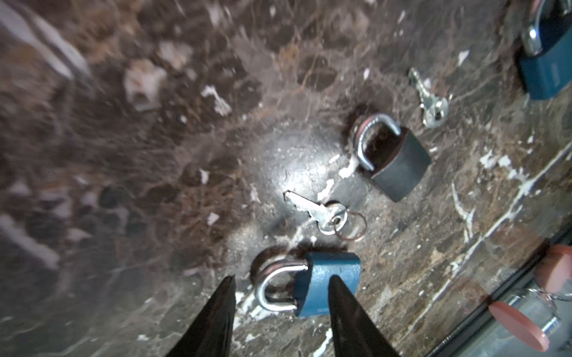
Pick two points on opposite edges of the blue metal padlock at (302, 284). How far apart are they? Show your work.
Physical span ≈ 6.2 cm
Opposite edges: (255, 284), (357, 284)
Span in pixels = 357 - 255 = 102 px
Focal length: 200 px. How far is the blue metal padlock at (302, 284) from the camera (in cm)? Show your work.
Distance = focal length · physical span / span in pixels = 200 · 6.2 / 102 = 12.2 cm
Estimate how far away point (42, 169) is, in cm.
7.2
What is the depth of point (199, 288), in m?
0.105
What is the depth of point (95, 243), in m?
0.084
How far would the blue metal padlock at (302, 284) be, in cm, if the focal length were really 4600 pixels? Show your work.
Distance = focal length · physical span / span in pixels = 4600 · 6.2 / 102 = 279.6 cm
